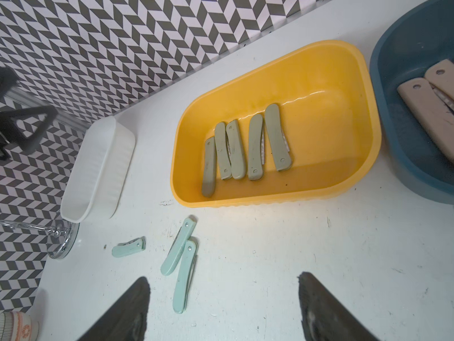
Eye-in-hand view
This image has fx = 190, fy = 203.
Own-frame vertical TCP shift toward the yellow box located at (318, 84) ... Up.
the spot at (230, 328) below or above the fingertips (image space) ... Below.
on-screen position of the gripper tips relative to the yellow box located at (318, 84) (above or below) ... Below.
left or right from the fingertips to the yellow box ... Right.
